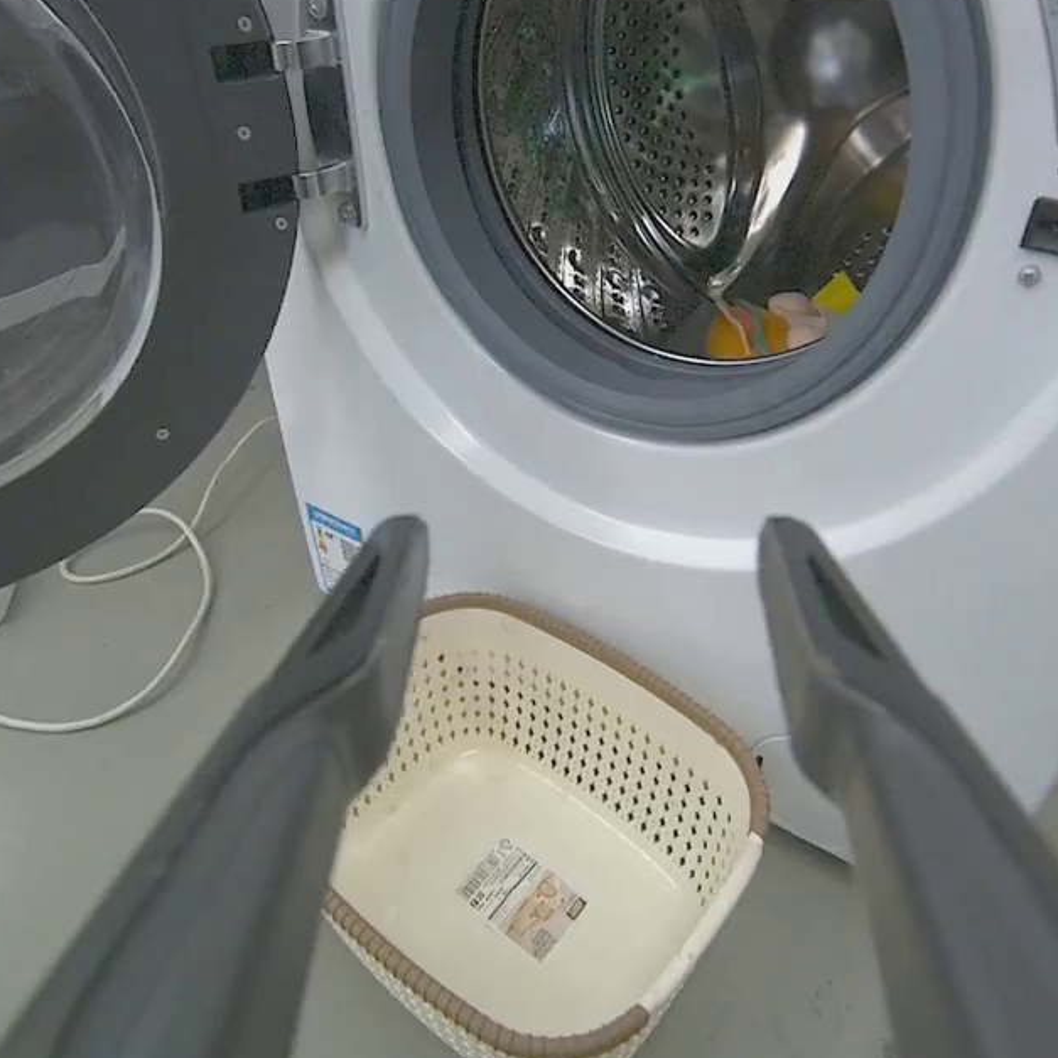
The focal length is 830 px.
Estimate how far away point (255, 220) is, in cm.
50.4
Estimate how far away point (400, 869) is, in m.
0.61
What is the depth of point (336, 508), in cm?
72.1
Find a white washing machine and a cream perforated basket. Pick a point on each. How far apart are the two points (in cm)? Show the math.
White washing machine: pixel (751, 203), depth ~ 80.0 cm
Cream perforated basket: pixel (549, 852), depth ~ 62.4 cm
Offset across the image ~ 58.4 cm
Depth offset = 80.0 - 62.4 = 17.6 cm
Total distance = sqrt(offset across the image**2 + depth offset**2) = sqrt(58.4**2 + 17.6**2) = 61.0 cm
